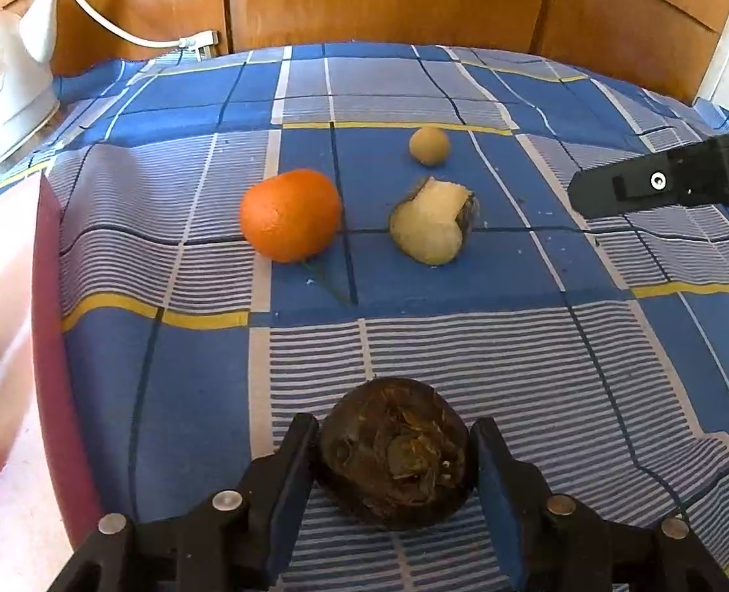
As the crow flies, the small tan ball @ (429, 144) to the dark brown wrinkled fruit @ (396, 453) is 180 millimeters.
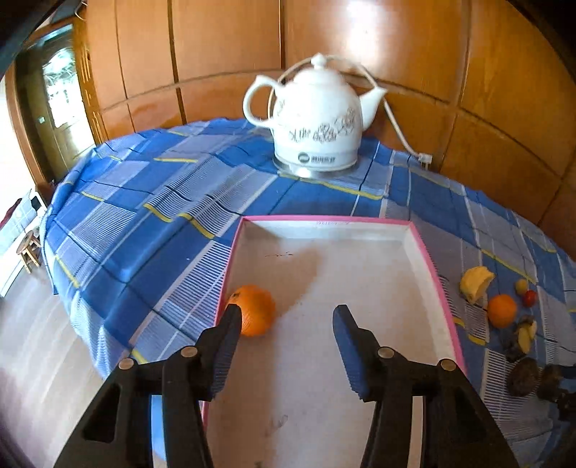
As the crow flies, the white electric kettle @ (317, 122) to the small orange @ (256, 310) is 258 millimeters.
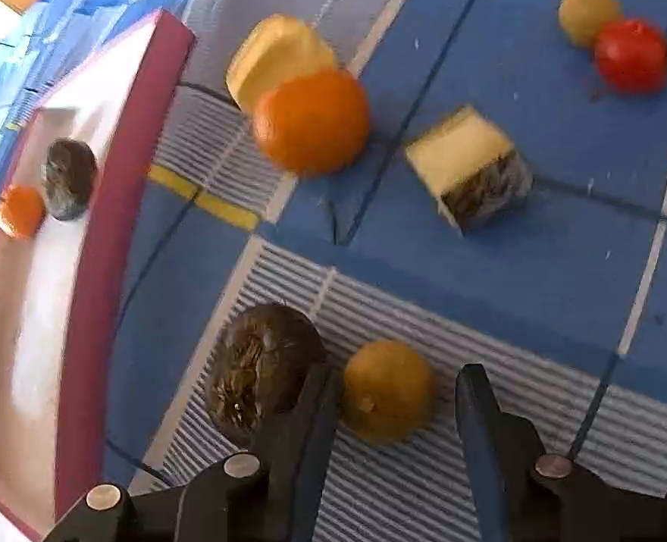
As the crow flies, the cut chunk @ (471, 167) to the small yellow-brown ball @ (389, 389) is 61 millimeters.
